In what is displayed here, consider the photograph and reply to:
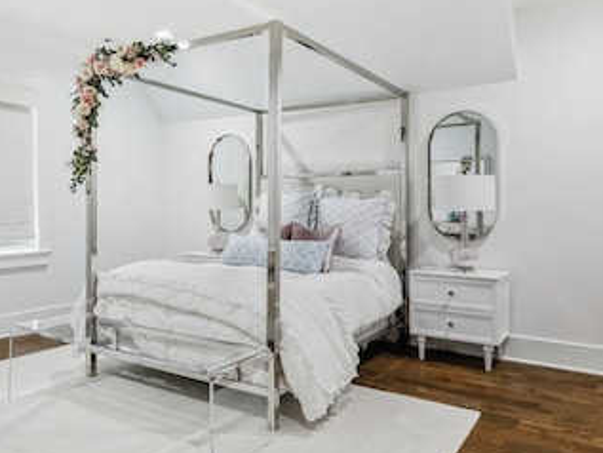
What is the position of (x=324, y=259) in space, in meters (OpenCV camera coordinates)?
(0.15, 0.24, 3.91)

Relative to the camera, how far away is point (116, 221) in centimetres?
558

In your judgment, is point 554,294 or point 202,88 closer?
point 554,294

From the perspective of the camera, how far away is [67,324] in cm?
322

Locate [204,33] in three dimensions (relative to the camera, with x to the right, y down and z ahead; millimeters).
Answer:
(-849, -1666, 4577)

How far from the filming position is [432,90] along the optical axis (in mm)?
4494

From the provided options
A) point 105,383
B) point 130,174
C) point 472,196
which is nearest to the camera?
point 105,383

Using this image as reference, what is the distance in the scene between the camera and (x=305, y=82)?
4.79 meters

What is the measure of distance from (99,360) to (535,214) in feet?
11.0

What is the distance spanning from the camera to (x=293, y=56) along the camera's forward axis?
4551 mm

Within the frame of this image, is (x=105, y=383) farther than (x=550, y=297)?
No

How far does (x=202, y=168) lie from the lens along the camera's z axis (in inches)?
228

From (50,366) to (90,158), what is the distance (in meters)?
1.54

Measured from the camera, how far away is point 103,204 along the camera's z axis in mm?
5407

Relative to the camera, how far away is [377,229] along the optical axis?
4.37 metres

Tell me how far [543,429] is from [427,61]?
2.62 m

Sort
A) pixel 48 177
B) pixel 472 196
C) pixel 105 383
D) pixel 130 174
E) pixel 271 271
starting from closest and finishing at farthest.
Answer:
pixel 271 271 → pixel 105 383 → pixel 472 196 → pixel 48 177 → pixel 130 174

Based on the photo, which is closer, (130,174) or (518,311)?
(518,311)

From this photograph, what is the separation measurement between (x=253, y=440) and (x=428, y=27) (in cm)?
297

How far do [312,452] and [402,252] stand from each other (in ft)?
7.45

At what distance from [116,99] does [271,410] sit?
398 centimetres

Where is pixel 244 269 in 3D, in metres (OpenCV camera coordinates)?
(-0.38, 0.28, 3.49)

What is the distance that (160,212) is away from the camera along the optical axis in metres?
6.12
